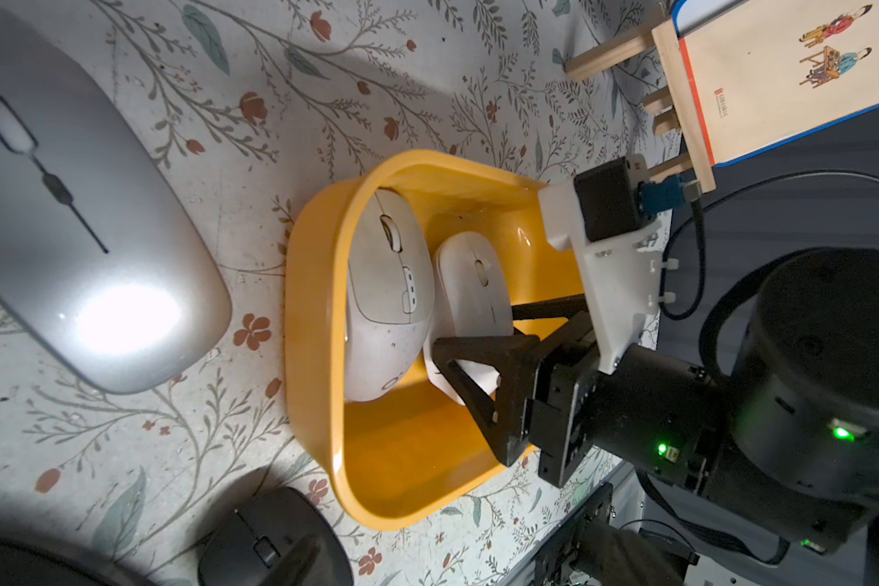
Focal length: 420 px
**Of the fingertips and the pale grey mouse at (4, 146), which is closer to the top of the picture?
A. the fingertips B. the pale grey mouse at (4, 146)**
B

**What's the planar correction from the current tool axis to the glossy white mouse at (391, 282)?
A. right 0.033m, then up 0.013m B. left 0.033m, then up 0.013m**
B

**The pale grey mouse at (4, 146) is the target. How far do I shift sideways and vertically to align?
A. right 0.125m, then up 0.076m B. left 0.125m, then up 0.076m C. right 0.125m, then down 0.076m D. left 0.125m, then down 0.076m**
B

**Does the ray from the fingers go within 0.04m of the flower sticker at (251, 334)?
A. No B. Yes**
A

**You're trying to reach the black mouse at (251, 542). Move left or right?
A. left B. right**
A

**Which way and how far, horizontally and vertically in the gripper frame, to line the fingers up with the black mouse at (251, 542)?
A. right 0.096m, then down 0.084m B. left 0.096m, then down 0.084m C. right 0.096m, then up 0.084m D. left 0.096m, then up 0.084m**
B

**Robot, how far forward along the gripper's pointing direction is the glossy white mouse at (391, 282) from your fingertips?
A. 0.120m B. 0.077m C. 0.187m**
A

